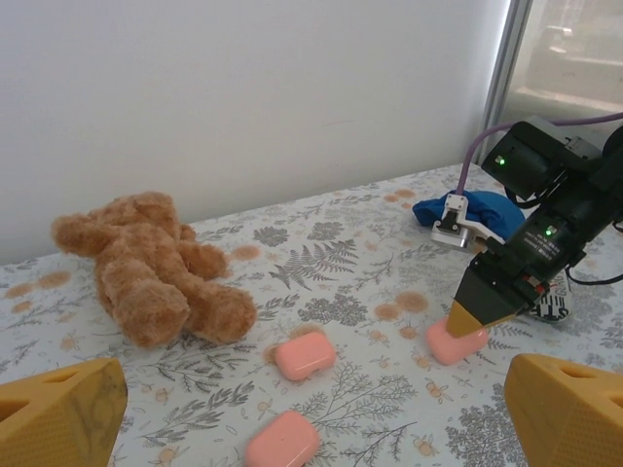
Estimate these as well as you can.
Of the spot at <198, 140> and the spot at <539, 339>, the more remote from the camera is the spot at <198, 140>.
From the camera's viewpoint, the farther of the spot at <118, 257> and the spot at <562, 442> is the spot at <118, 257>.
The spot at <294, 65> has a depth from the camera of sixty-six centimetres.
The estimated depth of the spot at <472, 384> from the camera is thirty-nine centimetres.
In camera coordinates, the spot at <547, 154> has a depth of thirty-five centimetres.
